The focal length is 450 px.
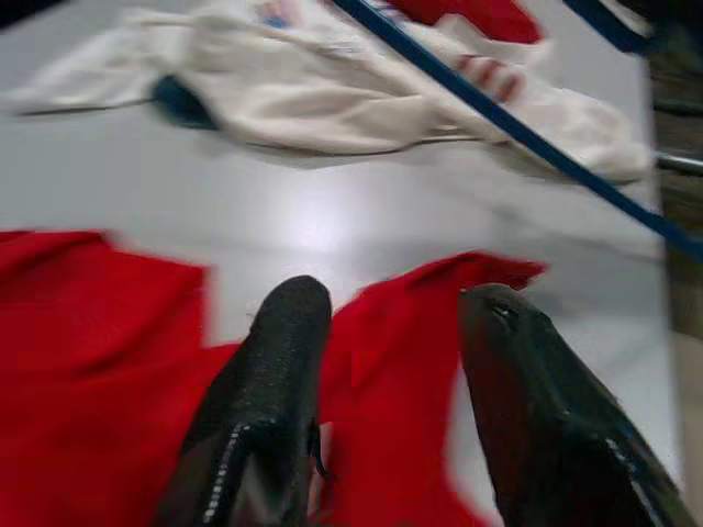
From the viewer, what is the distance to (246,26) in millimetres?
377

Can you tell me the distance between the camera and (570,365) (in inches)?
2.60

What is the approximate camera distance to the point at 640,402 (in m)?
0.214

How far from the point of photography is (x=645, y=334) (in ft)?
0.780

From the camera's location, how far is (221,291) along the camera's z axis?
25.7 cm

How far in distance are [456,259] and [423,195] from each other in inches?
3.56

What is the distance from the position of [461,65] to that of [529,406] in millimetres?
341

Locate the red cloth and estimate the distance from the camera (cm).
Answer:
[99, 361], 20.6 cm

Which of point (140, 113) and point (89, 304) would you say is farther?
point (140, 113)

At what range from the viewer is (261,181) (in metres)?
0.321

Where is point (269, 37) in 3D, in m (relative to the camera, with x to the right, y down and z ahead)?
(-0.071, -0.188, 0.374)

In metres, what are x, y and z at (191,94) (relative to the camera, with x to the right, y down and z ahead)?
(-0.134, -0.137, 0.366)

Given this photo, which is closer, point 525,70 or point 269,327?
point 269,327

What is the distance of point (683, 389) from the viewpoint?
21.9 cm

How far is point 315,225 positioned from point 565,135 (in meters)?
0.193

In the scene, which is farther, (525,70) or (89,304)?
(525,70)

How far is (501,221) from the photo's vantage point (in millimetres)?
289

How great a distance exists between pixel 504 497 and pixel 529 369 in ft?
0.079
